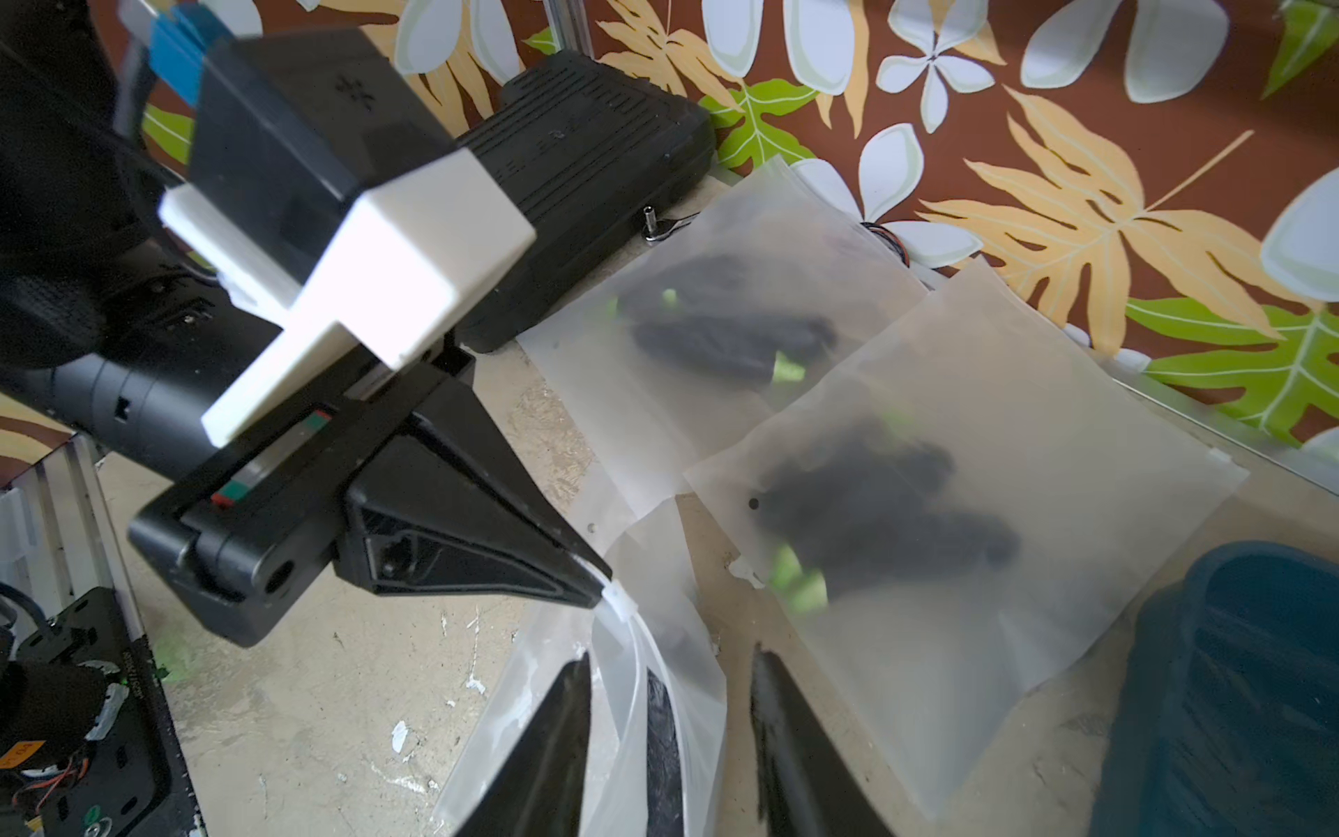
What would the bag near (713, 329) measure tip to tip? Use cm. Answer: 34
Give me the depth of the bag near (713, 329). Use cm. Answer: 42
